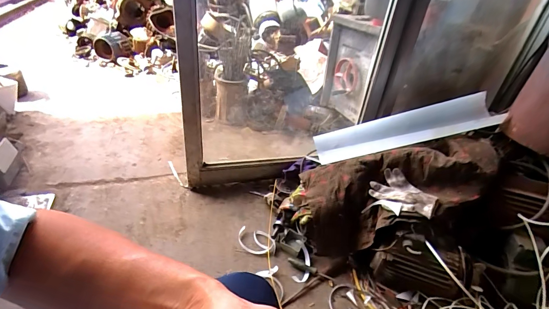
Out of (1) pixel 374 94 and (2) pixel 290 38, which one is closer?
(1) pixel 374 94

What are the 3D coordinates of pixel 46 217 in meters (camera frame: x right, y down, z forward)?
(-0.240, 0.066, 0.324)

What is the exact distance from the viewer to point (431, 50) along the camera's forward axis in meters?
1.178

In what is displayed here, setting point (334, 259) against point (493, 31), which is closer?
point (334, 259)

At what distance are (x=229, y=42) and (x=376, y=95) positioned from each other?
1.179 meters

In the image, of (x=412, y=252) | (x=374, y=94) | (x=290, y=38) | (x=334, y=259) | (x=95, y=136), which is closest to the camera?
(x=412, y=252)

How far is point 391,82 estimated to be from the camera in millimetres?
1185

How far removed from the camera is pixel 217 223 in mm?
1142

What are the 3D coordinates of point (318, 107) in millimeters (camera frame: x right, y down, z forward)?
(254, -269, 1767)

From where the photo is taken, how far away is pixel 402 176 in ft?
3.193

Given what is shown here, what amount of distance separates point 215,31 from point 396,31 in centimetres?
159.8

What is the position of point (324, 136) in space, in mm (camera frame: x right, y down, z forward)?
(185, -68, 1150)

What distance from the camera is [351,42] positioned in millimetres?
1470

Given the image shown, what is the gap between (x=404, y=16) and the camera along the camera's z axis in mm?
1017

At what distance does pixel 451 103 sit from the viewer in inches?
43.16

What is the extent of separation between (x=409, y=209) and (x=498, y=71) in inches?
38.95

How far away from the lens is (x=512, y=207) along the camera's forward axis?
0.905 meters

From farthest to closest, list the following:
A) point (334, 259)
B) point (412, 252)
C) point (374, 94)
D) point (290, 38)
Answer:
point (290, 38) → point (374, 94) → point (334, 259) → point (412, 252)

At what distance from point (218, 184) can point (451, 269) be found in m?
0.860

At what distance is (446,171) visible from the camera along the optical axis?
92.4cm

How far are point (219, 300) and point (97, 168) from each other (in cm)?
129.4

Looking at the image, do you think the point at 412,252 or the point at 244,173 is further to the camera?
the point at 244,173

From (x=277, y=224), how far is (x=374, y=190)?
355 mm
